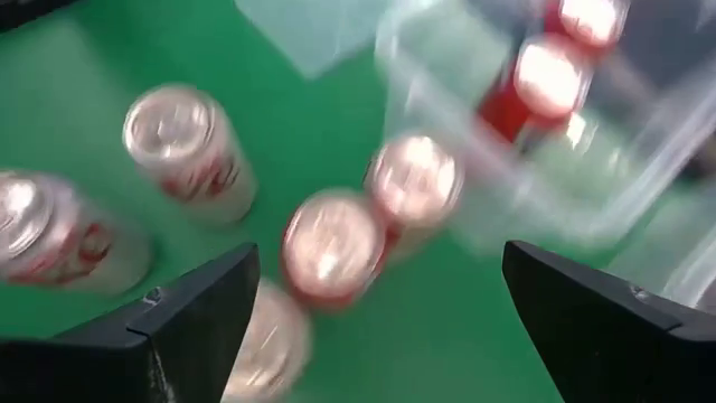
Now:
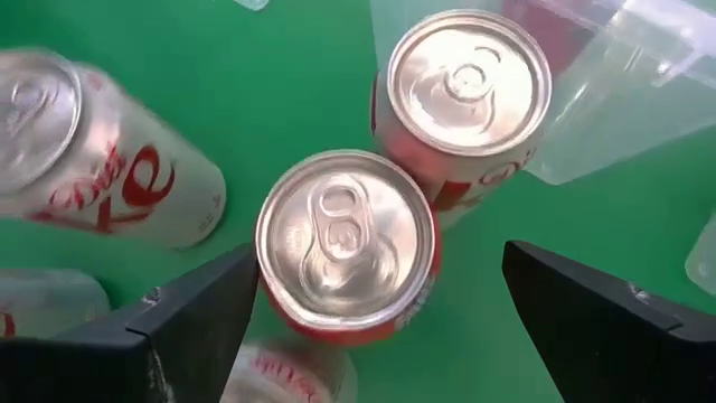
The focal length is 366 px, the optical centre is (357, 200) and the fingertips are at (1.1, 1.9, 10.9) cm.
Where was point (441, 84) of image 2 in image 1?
[403, 174]
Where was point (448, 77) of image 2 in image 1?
[408, 172]
